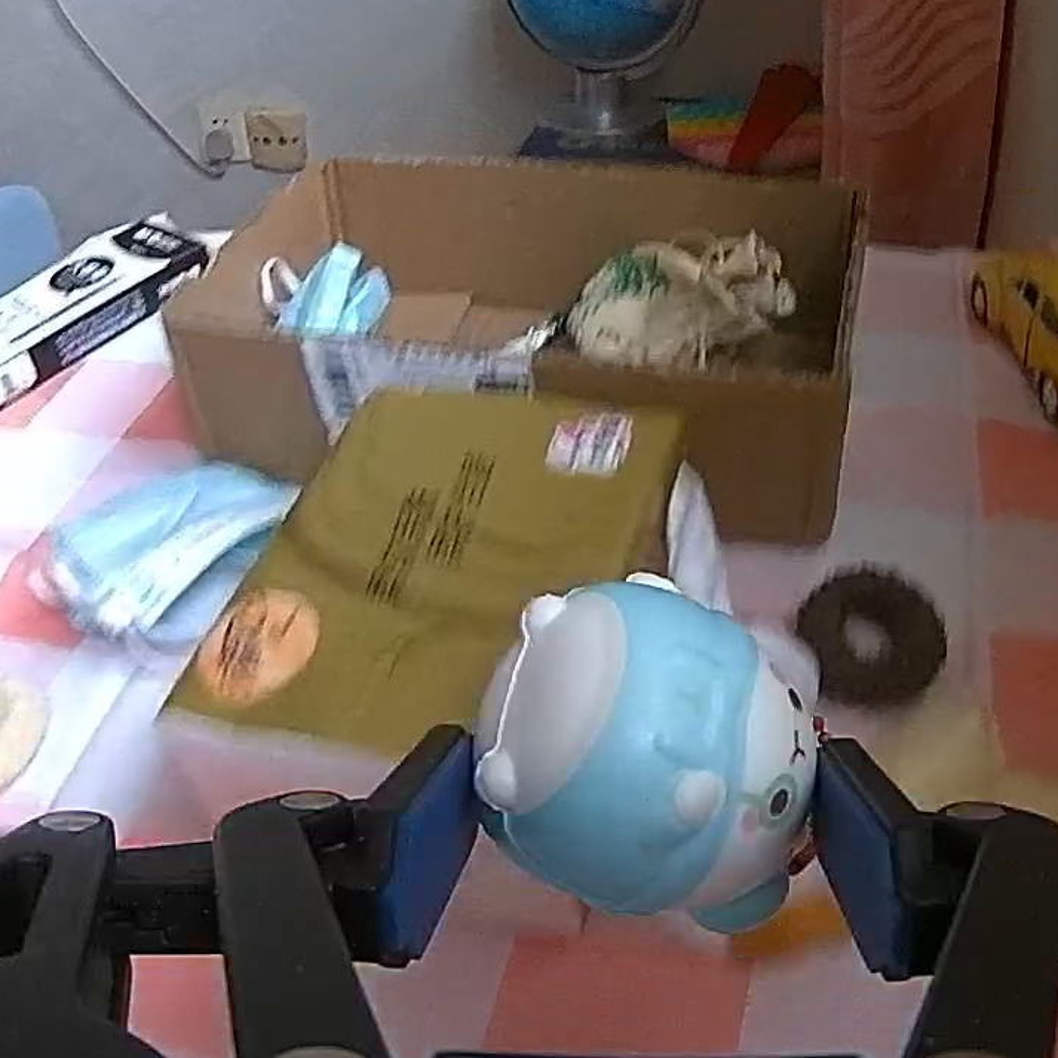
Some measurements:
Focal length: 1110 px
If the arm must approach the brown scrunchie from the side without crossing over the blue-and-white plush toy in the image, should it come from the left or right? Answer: right
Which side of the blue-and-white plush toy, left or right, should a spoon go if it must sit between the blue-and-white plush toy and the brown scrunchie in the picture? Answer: right
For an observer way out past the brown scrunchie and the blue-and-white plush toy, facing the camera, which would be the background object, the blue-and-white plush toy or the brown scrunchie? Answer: the blue-and-white plush toy
